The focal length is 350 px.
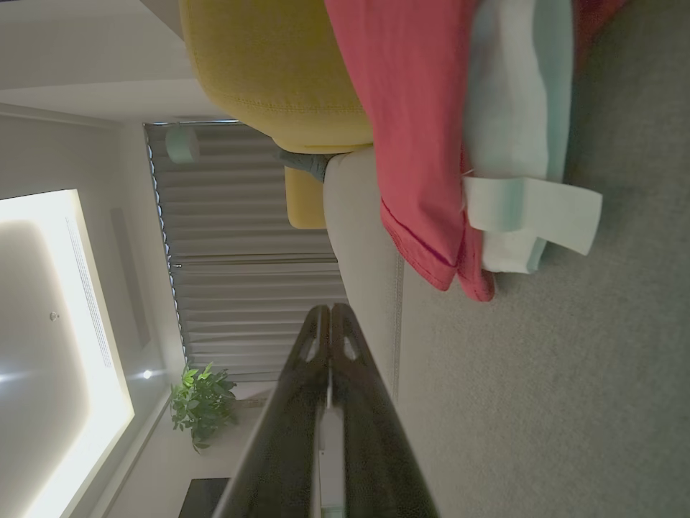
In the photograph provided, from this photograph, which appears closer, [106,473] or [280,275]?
[106,473]

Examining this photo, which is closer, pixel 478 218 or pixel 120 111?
pixel 478 218

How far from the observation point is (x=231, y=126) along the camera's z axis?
11.803ft

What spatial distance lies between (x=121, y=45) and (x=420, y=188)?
203.2 cm

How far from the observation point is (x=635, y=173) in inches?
5.12

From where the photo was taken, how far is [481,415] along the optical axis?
23.0 cm

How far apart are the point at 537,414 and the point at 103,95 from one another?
8.160 ft

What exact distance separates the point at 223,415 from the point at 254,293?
1368 mm

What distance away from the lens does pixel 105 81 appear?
65.37 inches

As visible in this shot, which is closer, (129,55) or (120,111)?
(129,55)

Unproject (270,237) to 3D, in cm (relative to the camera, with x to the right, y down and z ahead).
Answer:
(-83.3, -23.5, 395.7)

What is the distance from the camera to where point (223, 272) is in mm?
3998

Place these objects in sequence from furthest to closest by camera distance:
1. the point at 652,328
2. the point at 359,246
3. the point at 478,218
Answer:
1. the point at 359,246
2. the point at 478,218
3. the point at 652,328

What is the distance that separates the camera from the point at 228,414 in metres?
3.58

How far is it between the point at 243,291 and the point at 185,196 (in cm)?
121.0

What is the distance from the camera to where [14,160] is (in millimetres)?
2194

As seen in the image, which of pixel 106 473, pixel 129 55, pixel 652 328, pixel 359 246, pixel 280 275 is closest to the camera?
pixel 652 328

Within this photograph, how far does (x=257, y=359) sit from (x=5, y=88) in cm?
345.4

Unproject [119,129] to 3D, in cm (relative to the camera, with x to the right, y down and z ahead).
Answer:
(-224.5, -128.9, 349.2)

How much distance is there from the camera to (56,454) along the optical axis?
8.011 feet

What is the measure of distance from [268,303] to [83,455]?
7.355 ft

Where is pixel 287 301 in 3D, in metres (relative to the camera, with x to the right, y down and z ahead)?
(-0.680, 0.501, 4.162)

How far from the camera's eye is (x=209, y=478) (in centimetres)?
291.5
